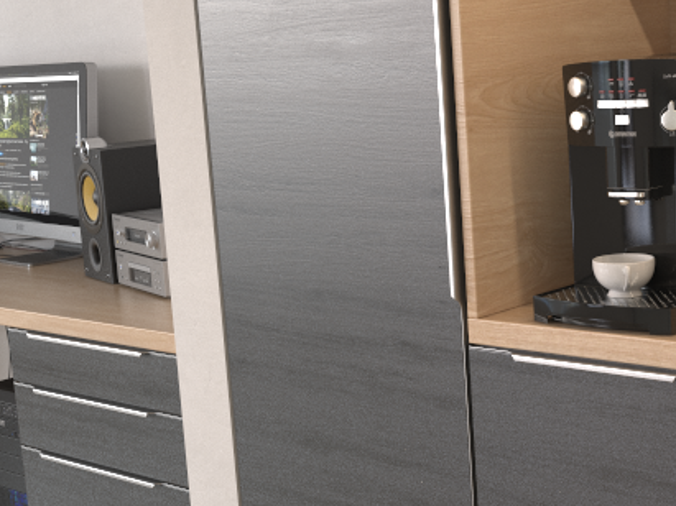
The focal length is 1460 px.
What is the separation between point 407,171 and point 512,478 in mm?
526

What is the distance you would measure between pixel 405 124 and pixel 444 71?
128mm

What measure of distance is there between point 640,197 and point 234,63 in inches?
32.2

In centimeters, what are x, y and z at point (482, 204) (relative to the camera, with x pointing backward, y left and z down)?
(-232, -23, -8)

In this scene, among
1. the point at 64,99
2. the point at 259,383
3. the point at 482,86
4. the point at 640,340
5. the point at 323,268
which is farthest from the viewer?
the point at 64,99

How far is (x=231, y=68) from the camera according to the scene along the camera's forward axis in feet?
8.69

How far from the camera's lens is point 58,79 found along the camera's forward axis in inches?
150

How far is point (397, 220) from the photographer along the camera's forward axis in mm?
2415

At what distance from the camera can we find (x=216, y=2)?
104 inches

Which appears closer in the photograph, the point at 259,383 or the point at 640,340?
the point at 640,340

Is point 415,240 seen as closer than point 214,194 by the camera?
Yes

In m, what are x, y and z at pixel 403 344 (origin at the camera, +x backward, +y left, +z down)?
(-2.45, -0.11, 0.15)

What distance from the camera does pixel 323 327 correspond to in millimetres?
2584

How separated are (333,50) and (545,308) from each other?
0.58 meters

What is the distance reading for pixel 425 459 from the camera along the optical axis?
8.06 feet

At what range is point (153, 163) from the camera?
3567mm

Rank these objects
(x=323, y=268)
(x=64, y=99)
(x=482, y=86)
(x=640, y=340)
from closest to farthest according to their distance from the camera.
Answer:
1. (x=640, y=340)
2. (x=482, y=86)
3. (x=323, y=268)
4. (x=64, y=99)

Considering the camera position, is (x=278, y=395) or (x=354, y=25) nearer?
(x=354, y=25)

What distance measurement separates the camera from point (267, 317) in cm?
269

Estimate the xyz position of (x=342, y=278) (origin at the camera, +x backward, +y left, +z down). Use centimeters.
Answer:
(-253, -1, 4)

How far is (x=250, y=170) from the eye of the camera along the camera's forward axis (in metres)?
2.66

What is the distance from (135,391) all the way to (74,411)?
242mm

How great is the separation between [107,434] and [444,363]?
1.01 m
